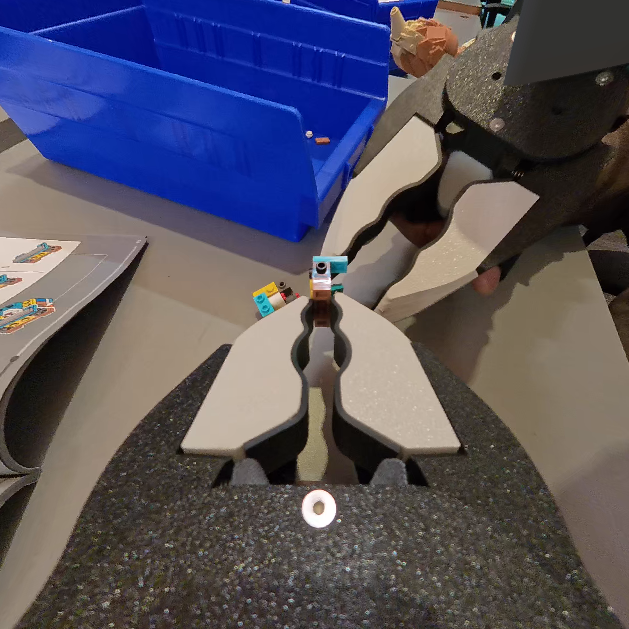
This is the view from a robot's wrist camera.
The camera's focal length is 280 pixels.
Prompt: I want to know how far pixel 425,255 is from the camera.
(A) 1127 mm (B) 546 mm (C) 265 mm (D) 128 mm
Response: (D)

Prompt: How far away from the viewer does pixel 75,488 sit?
(A) 136 mm (B) 62 mm
Response: (A)

Prompt: So how far away from us is pixel 423,263 in this picture?
(A) 128 mm (B) 82 mm
Response: (A)

Prompt: i need the depth for pixel 614,526
(A) 139 mm (B) 263 mm
Response: (A)

